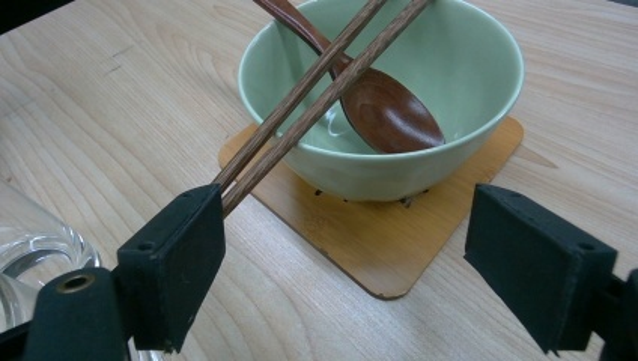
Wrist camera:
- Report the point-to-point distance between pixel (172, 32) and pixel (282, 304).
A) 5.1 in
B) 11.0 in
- B
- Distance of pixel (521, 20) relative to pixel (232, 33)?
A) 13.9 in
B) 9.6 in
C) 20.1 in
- B
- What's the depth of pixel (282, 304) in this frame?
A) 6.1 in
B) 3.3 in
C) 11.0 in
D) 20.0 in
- A
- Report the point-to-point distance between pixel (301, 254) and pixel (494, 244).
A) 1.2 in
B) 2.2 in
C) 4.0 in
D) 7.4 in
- C
